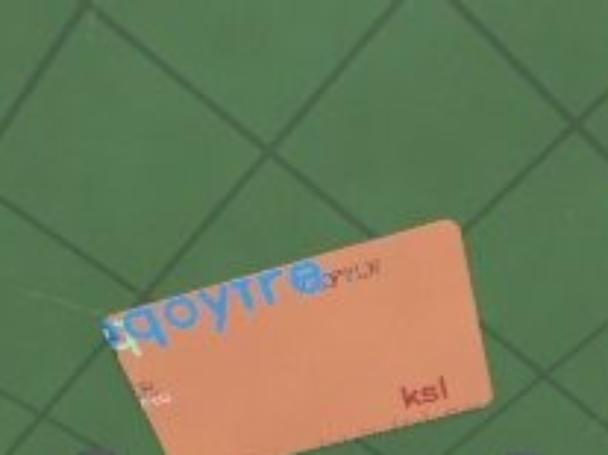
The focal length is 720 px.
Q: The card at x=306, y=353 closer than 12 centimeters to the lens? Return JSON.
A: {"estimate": false}
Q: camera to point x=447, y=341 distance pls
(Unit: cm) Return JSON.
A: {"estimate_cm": 17.6}
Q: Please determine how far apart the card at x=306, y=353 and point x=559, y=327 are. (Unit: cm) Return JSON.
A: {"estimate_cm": 6.2}
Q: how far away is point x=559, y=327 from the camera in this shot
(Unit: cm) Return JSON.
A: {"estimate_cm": 17.7}
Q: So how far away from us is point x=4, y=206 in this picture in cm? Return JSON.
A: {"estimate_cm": 15.7}
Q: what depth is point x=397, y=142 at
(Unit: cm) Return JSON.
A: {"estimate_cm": 15.6}
